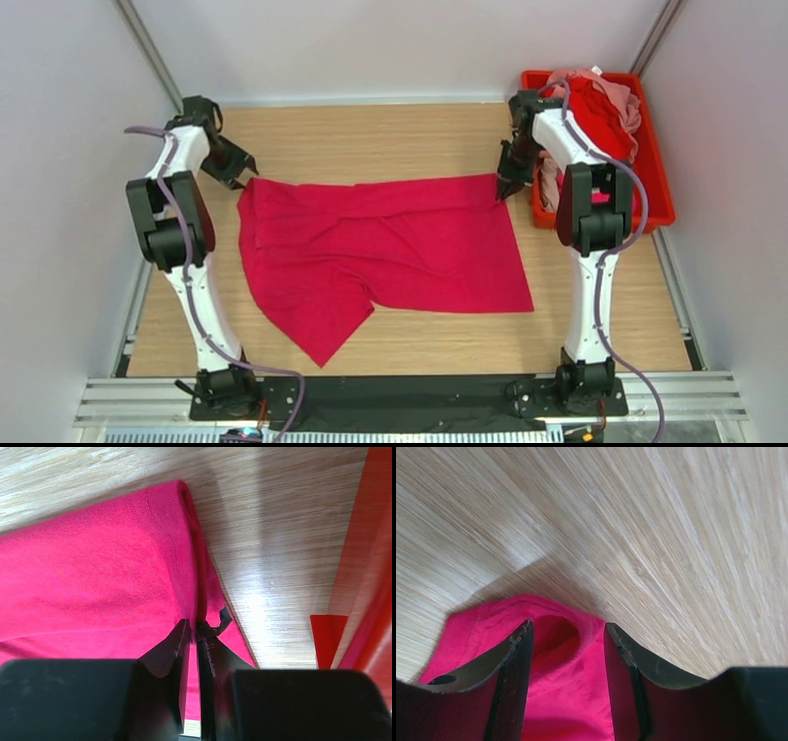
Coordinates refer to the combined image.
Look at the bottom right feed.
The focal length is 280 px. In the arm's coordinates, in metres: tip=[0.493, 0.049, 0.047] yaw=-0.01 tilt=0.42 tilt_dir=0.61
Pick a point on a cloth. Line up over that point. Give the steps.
Cloth: at (562, 713)
Where the gripper would land: (560, 605)
Offset right in the image ~ 0.001 m
Offset up in the image ~ -0.129 m
Image right, in the arm's axes = (cos(yaw), sin(yaw)) = (cos(-0.01), sin(-0.01)) = (1.000, -0.010)
Image up, in the arm's axes = (-sin(yaw), cos(yaw)) = (0.010, 1.000)
Move = offset right * image right + offset up * image up = 0.001 * (1.000, -0.010) + (-0.129) * (0.010, 1.000) = (0.000, -0.129) m
New position = tip + move = (0.493, 0.049) + (0.000, -0.129) = (0.493, -0.080) m
Length of the move = sqrt(0.000**2 + (-0.129)**2) = 0.129 m
Already lined up (within 0.02 m)? 0.129 >= 0.02, so no
